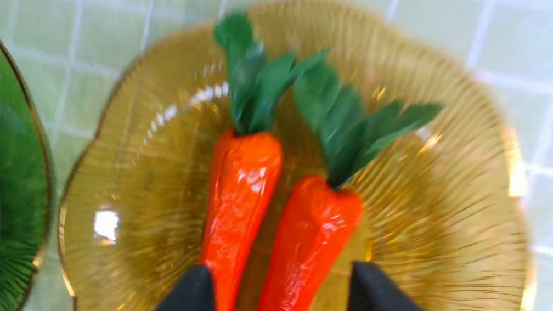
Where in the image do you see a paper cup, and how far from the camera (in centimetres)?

Can't see any paper cup.

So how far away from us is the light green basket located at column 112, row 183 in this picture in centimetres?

Not in this picture.

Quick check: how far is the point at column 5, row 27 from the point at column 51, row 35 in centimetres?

3.5

